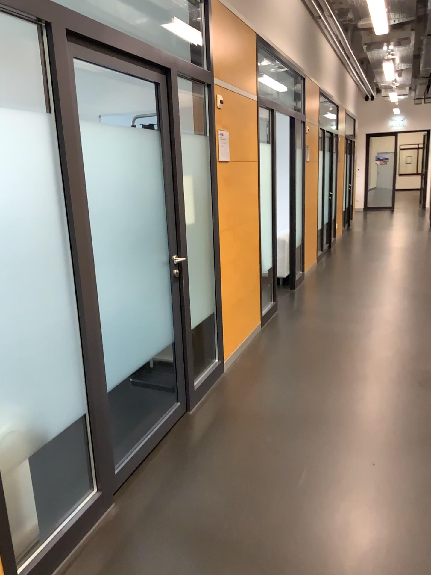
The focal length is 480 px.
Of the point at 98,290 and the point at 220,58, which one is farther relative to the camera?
the point at 220,58

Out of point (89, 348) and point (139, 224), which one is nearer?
point (89, 348)

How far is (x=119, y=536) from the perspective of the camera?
2051 millimetres

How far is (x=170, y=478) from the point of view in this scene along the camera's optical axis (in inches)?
95.4

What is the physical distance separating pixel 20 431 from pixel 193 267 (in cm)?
169

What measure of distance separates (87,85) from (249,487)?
332 cm

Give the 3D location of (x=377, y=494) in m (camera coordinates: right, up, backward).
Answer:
(0.77, -1.00, -2.25)

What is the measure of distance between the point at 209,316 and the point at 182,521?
5.21 feet

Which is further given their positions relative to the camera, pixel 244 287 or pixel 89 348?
pixel 244 287

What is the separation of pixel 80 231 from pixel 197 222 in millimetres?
1358

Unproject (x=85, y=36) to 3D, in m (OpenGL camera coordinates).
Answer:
(-0.54, 1.03, -2.00)

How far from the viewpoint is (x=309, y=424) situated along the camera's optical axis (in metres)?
2.88

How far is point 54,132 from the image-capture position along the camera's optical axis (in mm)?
1867

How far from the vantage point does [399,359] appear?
3.76 meters

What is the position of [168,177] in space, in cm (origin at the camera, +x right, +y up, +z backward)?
(-26, 59, -273)

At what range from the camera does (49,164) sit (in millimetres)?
1846

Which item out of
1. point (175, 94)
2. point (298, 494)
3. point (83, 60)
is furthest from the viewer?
point (175, 94)

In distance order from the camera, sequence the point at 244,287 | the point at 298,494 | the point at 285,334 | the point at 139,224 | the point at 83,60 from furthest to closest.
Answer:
the point at 285,334 → the point at 244,287 → the point at 139,224 → the point at 298,494 → the point at 83,60

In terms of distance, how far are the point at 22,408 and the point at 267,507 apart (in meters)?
1.19

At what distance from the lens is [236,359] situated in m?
3.97

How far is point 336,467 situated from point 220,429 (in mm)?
731

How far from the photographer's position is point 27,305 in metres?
1.72

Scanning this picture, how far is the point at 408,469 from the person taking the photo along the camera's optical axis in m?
2.42
